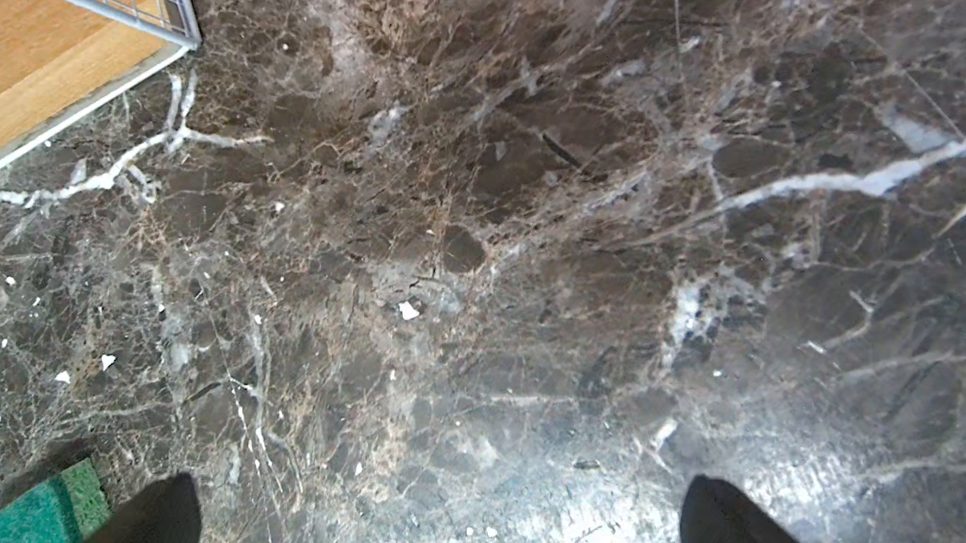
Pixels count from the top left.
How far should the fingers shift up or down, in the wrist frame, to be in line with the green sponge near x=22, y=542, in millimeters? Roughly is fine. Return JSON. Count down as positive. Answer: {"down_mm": 143}
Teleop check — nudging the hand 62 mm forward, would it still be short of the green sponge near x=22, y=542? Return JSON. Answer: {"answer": true}
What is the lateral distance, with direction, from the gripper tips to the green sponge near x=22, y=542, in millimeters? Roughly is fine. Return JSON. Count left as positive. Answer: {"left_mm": 181}
